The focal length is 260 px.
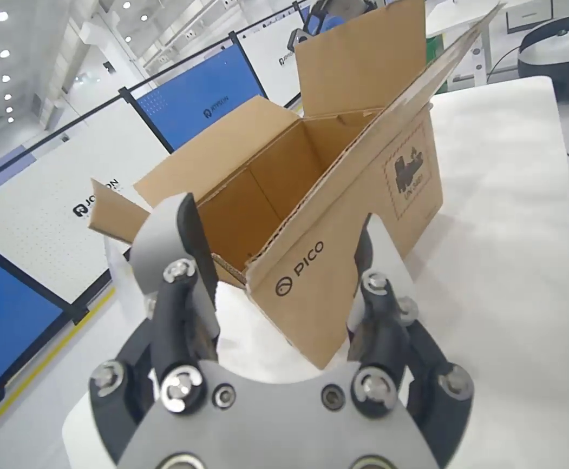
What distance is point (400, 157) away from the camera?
0.896 ft

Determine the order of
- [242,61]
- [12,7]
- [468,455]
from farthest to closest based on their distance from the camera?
[12,7], [242,61], [468,455]

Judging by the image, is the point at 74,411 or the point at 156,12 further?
the point at 156,12

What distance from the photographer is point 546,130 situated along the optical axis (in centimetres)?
39.3

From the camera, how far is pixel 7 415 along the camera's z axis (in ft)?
5.002

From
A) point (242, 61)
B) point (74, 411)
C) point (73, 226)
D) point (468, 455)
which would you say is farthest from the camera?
point (242, 61)

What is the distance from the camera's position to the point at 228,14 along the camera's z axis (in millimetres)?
7344

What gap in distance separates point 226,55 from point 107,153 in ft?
5.362

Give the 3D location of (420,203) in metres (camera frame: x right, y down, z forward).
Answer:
(0.180, -0.041, 0.340)

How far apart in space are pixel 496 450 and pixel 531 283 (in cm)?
17.2

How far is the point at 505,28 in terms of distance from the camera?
214.8 cm

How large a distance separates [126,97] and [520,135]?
2562 mm

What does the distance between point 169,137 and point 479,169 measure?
2.520m

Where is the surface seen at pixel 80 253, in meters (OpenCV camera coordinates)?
(-1.616, 0.160, 1.976)

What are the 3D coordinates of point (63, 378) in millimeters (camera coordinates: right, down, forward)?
(-1366, 899, 1551)

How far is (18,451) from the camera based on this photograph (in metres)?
1.267

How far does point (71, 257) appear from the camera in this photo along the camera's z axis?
76.40 inches

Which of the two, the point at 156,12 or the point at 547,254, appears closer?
the point at 547,254

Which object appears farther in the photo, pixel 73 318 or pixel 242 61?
pixel 242 61

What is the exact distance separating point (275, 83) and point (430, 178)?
3382mm

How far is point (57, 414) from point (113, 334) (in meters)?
0.476

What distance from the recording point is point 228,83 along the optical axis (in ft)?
8.809

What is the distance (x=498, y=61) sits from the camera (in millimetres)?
1844
